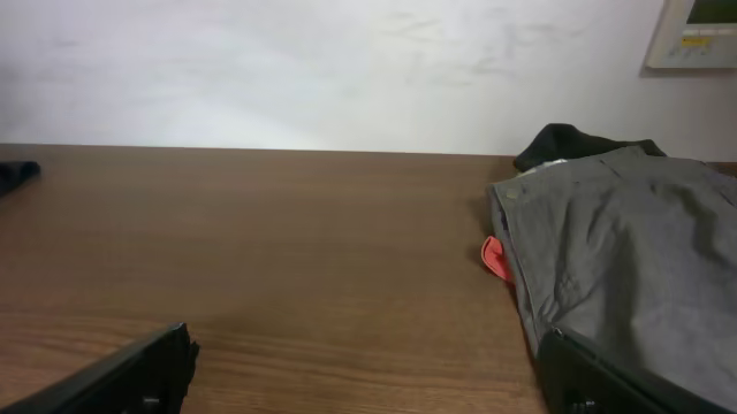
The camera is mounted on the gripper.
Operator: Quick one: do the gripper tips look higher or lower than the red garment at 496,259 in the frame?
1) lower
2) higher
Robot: 1) lower
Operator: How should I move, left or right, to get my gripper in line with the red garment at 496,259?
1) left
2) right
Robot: 2) right
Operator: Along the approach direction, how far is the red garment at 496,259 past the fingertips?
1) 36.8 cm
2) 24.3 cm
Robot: 2) 24.3 cm
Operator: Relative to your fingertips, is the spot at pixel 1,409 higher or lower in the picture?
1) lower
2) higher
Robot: 1) lower
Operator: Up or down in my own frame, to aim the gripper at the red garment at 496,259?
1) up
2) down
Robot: 2) down
